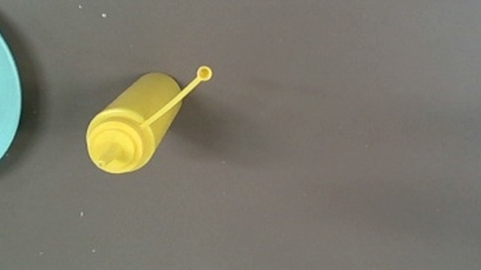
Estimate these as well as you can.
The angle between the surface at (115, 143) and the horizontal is 12°.
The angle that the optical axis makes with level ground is 72°.
